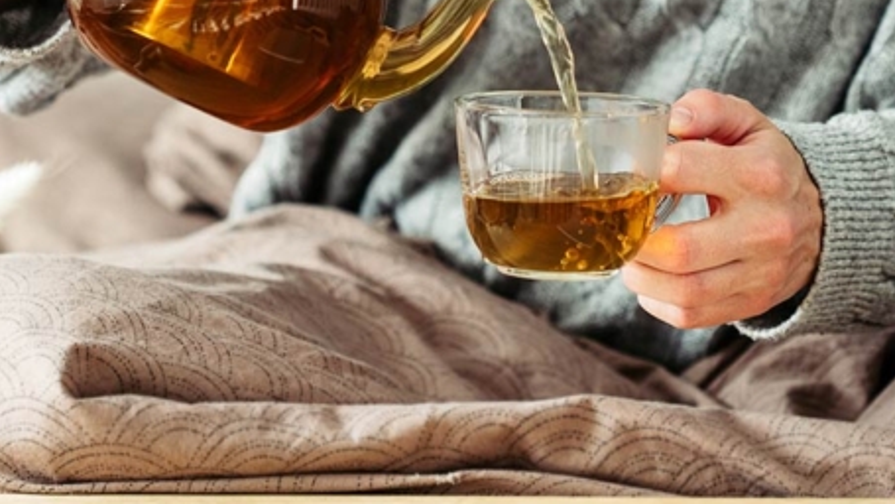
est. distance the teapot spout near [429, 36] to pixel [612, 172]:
0.10 meters
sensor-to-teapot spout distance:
1.24 meters
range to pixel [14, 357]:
1.30 meters
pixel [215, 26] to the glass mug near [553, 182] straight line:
0.15 meters
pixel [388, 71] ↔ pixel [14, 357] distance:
0.22 meters
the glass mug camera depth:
1.20 meters
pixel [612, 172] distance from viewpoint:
1.20 meters
